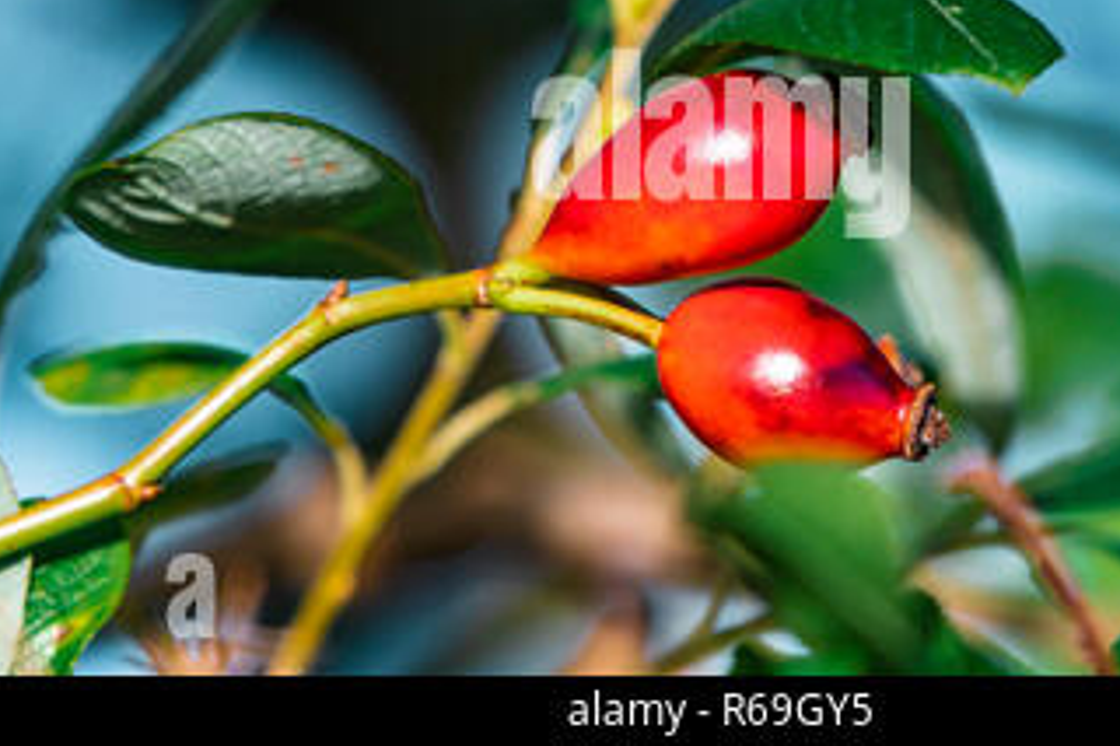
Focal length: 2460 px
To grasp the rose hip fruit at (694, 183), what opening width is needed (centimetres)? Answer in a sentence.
A gripper closing on the rose hip fruit at (694, 183) needs an opening of about 1 cm.
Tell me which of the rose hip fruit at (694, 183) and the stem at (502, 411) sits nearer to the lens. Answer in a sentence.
The nearer to the camera, of the rose hip fruit at (694, 183) and the stem at (502, 411), is the rose hip fruit.
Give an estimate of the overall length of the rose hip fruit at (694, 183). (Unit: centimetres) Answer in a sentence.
End to end, the rose hip fruit at (694, 183) spans about 2 cm.
